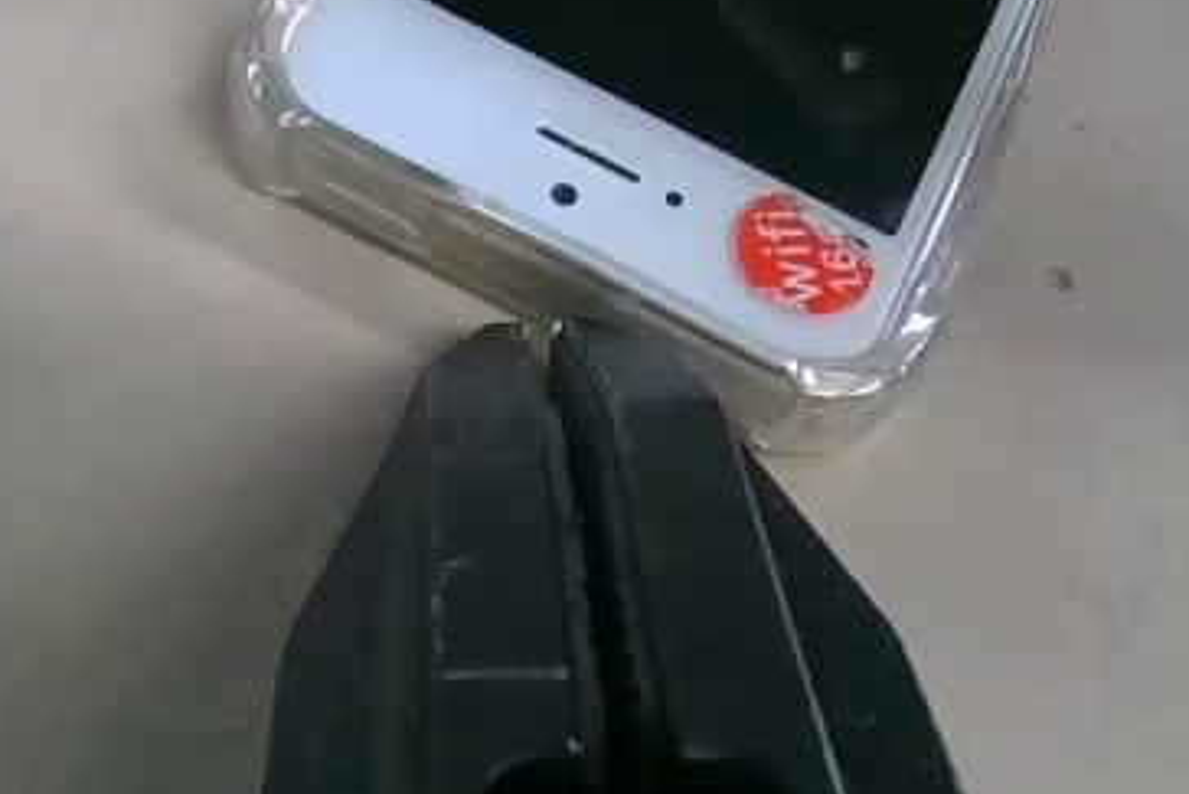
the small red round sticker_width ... 12mm
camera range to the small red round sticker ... 102mm
